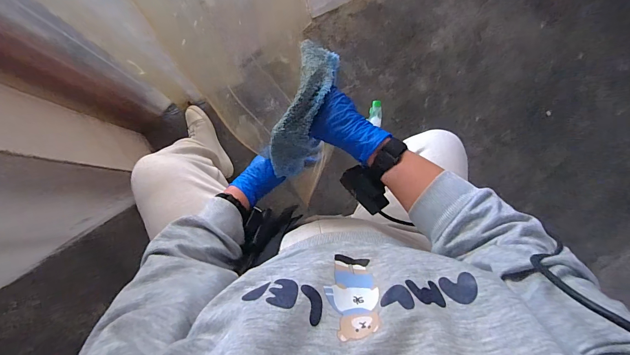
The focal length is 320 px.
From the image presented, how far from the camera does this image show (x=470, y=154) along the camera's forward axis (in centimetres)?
107.8

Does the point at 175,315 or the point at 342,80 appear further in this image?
the point at 342,80

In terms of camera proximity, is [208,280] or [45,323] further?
[45,323]

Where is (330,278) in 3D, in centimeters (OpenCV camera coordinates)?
(1.2, 8.1, 25.6)

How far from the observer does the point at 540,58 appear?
1066mm

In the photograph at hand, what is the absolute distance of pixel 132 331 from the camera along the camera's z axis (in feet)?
0.77

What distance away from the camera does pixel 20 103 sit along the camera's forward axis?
1.784 ft

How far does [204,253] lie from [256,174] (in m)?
0.15

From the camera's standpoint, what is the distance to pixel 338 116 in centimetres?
40.5

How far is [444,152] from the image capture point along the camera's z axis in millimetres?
588

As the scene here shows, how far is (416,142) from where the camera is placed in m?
0.61

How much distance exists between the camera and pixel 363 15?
1.04 meters

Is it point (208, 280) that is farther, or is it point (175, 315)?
point (208, 280)

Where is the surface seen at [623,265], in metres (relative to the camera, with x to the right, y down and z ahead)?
(1.063, 0.303, 1.098)

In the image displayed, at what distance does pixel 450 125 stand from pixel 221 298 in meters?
1.00

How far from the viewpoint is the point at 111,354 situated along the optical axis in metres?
0.21

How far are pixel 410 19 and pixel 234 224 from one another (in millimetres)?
946

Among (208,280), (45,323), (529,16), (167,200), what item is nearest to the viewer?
(208,280)

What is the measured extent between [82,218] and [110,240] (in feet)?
0.67

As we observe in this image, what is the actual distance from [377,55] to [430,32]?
0.20 m

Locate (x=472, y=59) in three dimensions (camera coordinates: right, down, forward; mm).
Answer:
(518, -388, 1051)

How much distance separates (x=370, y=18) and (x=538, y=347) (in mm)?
1049

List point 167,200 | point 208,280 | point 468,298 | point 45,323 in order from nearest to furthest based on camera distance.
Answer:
point 468,298
point 208,280
point 167,200
point 45,323
